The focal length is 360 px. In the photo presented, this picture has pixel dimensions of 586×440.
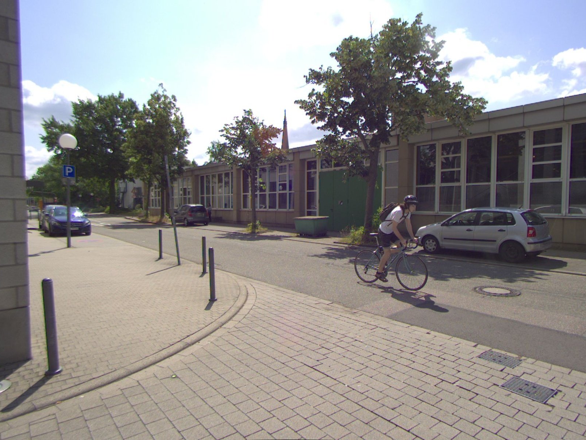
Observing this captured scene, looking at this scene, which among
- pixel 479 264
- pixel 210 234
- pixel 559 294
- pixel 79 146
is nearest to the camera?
pixel 559 294

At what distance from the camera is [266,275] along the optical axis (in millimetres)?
8153

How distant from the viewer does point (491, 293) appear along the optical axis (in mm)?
6342

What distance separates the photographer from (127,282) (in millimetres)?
6940

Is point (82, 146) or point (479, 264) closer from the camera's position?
point (479, 264)

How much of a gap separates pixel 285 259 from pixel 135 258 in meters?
4.18

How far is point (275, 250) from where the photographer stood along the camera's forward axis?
11855mm

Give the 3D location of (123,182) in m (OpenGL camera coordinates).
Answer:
(-37.54, 7.91, -79.86)

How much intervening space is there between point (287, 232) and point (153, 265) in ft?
34.3

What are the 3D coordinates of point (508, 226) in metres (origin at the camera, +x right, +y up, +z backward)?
(5.97, -0.17, -10.00)

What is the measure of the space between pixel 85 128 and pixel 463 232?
5613 centimetres

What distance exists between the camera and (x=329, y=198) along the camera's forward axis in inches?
833

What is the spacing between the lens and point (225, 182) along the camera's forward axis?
31.6 meters

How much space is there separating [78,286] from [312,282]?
4372 mm

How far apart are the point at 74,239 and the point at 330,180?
13.2 meters

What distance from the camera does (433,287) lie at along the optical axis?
685 cm

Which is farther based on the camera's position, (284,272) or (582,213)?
(582,213)

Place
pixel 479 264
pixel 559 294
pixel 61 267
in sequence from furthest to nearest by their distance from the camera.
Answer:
pixel 479 264 → pixel 61 267 → pixel 559 294

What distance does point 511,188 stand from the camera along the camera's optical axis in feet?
45.9

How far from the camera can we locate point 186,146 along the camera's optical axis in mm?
30946

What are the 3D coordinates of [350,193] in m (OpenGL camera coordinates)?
(3.17, 1.41, -19.98)

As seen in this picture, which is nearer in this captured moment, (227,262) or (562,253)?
(227,262)

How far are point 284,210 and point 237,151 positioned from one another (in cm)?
566
